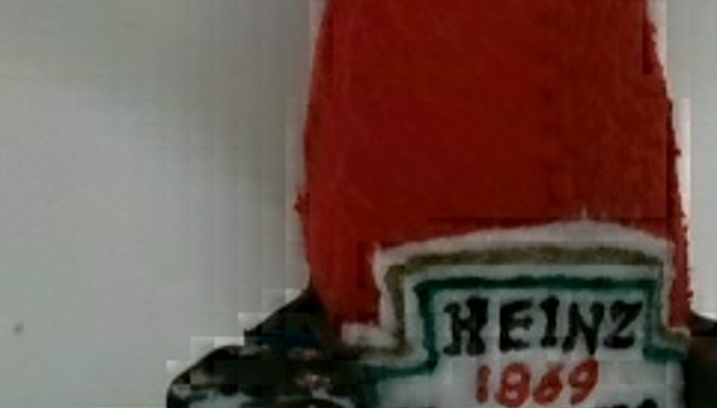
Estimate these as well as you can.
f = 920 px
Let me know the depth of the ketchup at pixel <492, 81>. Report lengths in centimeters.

15.3cm.

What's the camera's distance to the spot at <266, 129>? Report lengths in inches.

8.3in.

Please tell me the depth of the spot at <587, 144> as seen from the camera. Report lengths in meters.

0.152m.

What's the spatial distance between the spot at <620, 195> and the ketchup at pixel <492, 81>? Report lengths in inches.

1.1in.

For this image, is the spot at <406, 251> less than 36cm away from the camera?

Yes.

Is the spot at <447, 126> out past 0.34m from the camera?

No.

